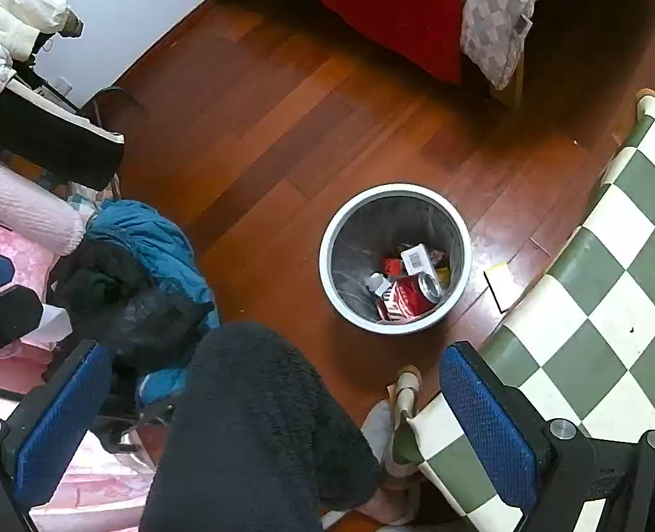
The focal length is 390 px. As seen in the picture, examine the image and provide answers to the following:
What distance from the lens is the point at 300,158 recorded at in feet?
3.614

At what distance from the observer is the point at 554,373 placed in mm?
355

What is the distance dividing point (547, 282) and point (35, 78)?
4.468 feet

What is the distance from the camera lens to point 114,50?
1.438 meters

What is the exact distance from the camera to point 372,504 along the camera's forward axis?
63.6 centimetres

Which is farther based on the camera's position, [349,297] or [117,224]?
[117,224]

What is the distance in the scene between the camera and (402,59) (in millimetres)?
1104

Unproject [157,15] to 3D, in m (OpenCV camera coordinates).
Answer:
(-0.771, -1.175, 1.458)

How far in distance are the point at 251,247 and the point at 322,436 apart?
653 mm

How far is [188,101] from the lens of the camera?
136.4 centimetres

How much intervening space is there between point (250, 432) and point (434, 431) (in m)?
0.198

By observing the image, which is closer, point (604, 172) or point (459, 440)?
point (459, 440)

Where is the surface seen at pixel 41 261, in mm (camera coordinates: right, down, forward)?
(-1050, 4, 1188)

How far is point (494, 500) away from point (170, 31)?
2056 millimetres

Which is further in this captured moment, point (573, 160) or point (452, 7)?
point (573, 160)

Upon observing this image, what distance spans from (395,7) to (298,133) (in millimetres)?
476

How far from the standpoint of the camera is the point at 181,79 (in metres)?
1.435

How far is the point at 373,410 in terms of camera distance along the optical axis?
2.596 feet

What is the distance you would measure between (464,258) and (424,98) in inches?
25.25

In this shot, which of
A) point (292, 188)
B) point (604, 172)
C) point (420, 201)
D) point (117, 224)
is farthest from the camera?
point (292, 188)

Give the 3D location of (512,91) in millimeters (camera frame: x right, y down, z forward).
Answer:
(499, -436, 882)

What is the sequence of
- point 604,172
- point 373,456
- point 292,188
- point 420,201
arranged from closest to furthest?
point 604,172, point 373,456, point 420,201, point 292,188

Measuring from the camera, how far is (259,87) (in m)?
1.261
